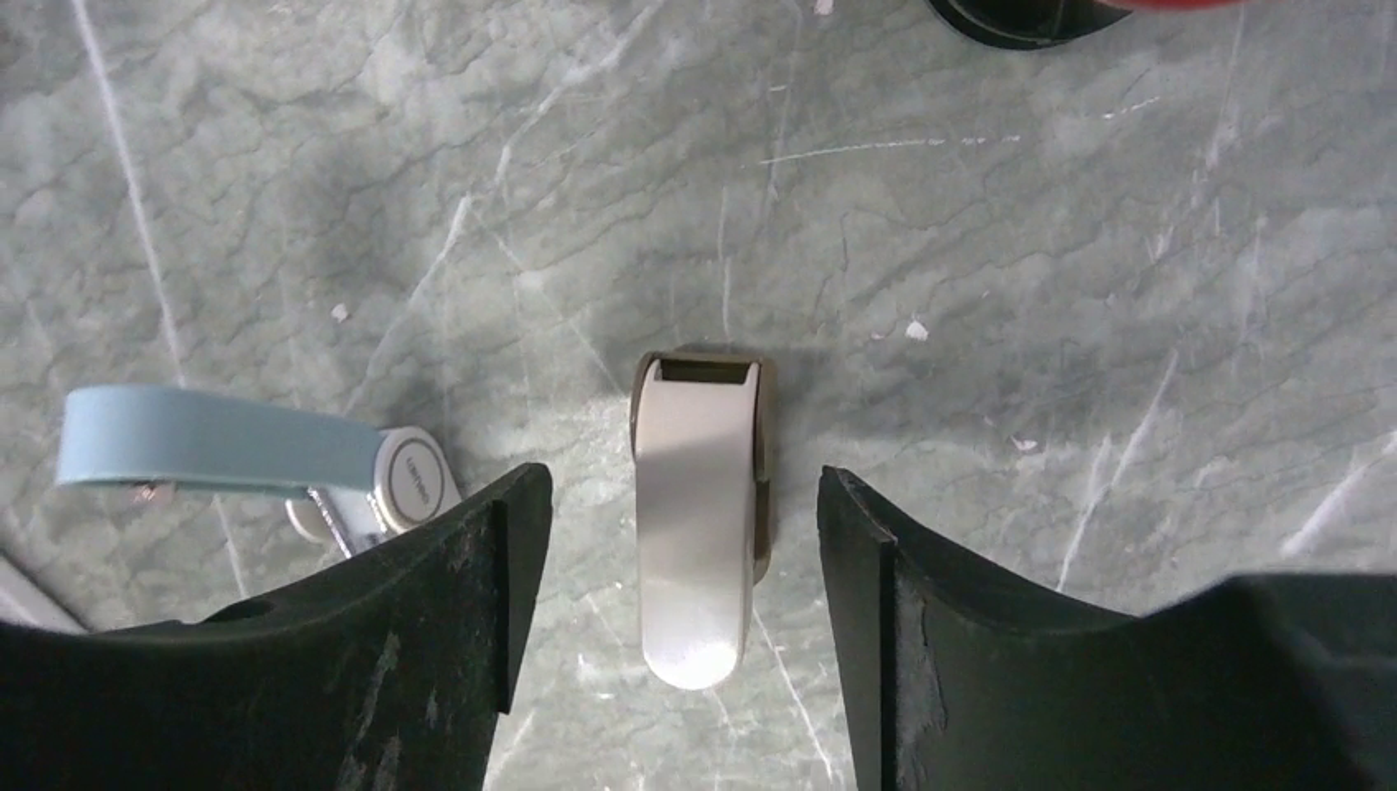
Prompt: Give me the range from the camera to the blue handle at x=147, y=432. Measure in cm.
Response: 11.5

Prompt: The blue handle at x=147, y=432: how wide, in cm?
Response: 1.6

